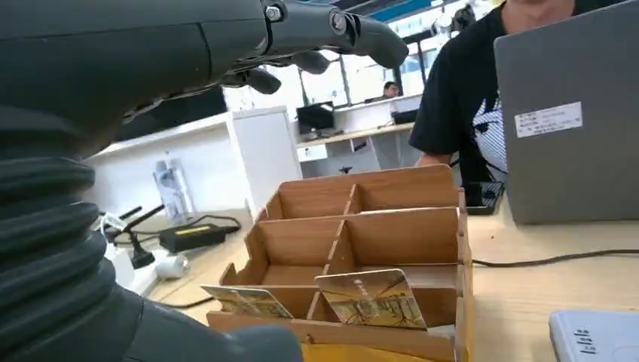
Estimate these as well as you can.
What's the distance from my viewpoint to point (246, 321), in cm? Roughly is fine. 26 centimetres from the camera.
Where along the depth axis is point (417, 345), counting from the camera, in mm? I'd say 198 millimetres.
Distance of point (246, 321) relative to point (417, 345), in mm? Somewhere around 133 millimetres.
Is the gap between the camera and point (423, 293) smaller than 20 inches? Yes
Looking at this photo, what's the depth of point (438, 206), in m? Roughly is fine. Point (438, 206) sits about 0.31 metres away.
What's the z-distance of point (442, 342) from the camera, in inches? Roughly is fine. Close to 7 inches.
